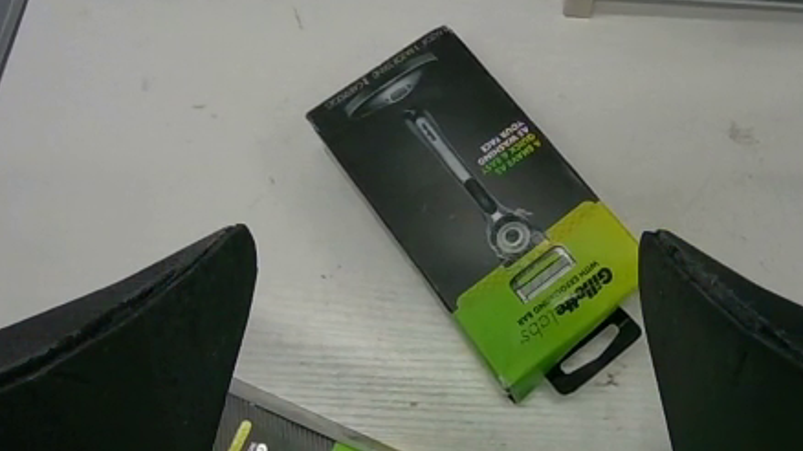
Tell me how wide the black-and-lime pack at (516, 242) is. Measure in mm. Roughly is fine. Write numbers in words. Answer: Ninety-six millimetres.
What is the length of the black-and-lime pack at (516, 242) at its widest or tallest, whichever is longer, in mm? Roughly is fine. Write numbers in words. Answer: Two hundred millimetres.
